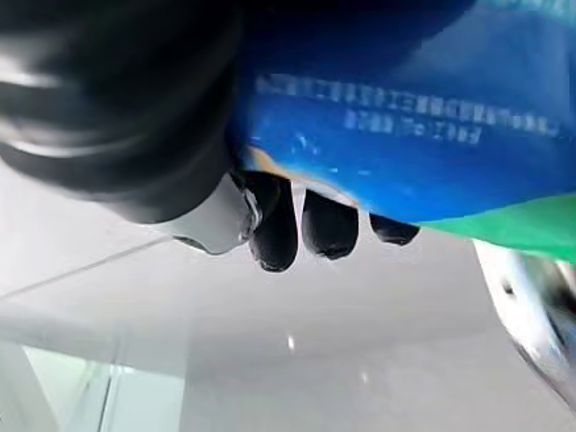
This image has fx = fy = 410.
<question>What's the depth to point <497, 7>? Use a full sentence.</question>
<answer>Point <497, 7> sits 8.1 centimeters from the camera.</answer>
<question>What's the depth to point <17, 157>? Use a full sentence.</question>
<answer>Point <17, 157> sits 6.3 centimeters from the camera.</answer>
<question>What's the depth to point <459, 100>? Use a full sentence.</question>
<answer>Point <459, 100> sits 7.1 centimeters from the camera.</answer>
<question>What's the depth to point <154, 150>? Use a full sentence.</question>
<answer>Point <154, 150> sits 6.6 centimeters from the camera.</answer>
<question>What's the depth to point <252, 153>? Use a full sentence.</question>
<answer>Point <252, 153> sits 8.5 centimeters from the camera.</answer>
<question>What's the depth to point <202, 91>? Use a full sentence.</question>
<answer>Point <202, 91> sits 6.7 centimeters from the camera.</answer>
